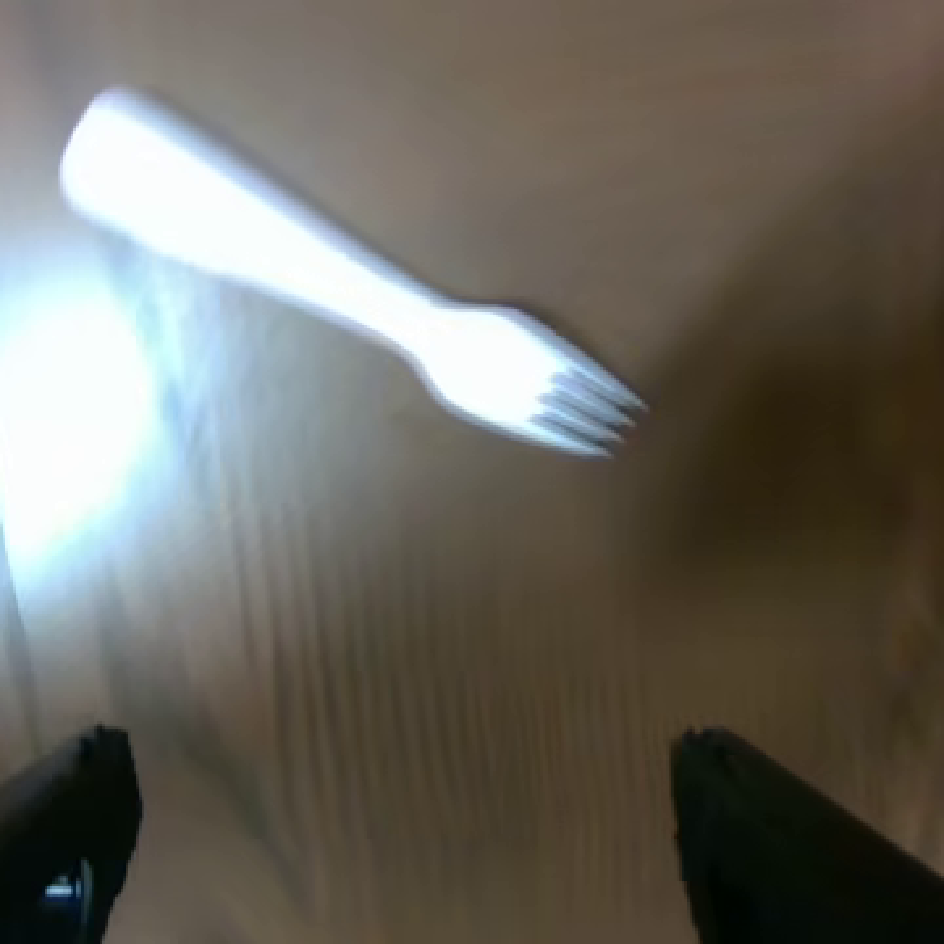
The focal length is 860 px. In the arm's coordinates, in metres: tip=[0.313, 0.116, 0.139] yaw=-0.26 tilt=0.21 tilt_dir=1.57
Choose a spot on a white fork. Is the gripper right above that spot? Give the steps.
White fork: pixel (153, 179)
Where the gripper would land: (422, 462)
Gap right in the image ≈ -0.074 m
Gap up in the image ≈ 0.076 m
Image right, in the arm's axes = (cos(yaw), sin(yaw)) = (cos(-0.26), sin(-0.26)) = (0.966, -0.257)
Image up, in the arm's axes = (-sin(yaw), cos(yaw)) = (0.257, 0.966)
Move = gap right × image right + gap up × image up = -0.074 × (0.966, -0.257) + 0.076 × (0.257, 0.966) = (-0.052, 0.092) m
New position = tip + move = (0.313, 0.116) + (-0.052, 0.092) = (0.261, 0.208) m
Distance to move = √((-0.052)² + 0.092²) = 0.106 m
Lined up (within 0.02 m)? 0.106 ≥ 0.02, so no
